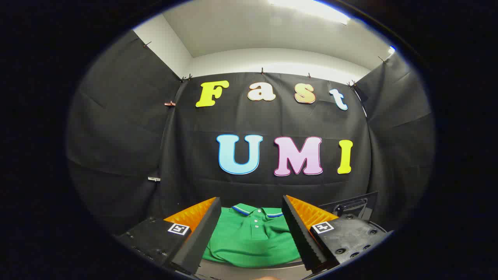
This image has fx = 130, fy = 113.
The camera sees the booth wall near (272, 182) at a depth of 81.9 centimetres.
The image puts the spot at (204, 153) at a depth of 88.2 centimetres.
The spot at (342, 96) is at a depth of 96.8 centimetres.
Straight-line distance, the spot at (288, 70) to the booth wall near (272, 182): 132.7 centimetres.
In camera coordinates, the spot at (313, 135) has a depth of 88.5 centimetres.
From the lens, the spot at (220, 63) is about 133.6 centimetres away.
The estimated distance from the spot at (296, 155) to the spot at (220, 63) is 161.1 centimetres.
